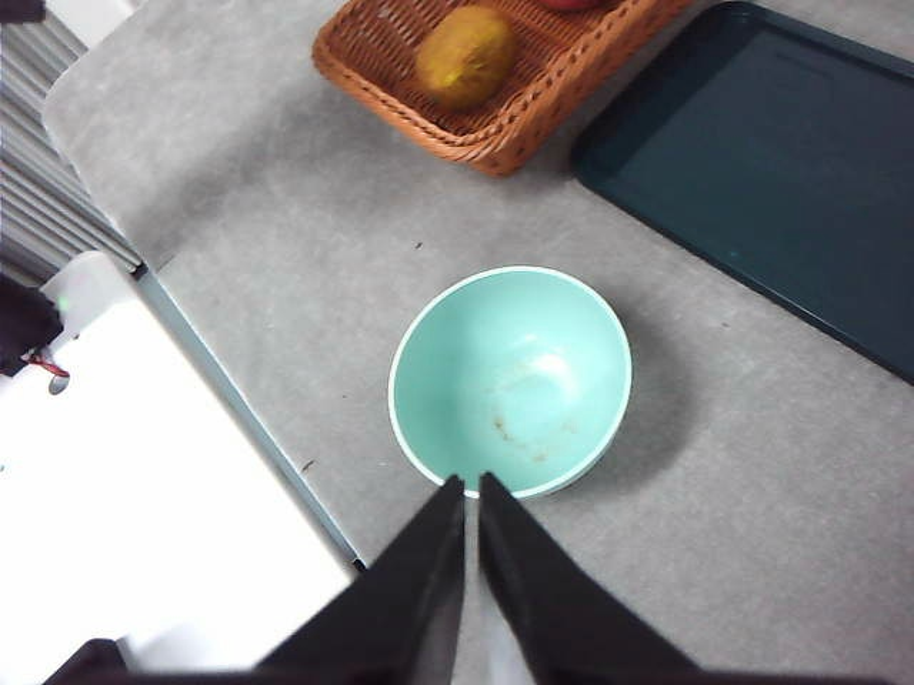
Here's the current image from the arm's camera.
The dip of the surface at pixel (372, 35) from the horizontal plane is 64 degrees.
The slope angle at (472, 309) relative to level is 68 degrees.
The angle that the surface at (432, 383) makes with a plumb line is 26 degrees.
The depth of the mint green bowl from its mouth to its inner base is 2 inches.
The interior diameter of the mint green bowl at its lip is 4 inches.
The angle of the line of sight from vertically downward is 31 degrees.
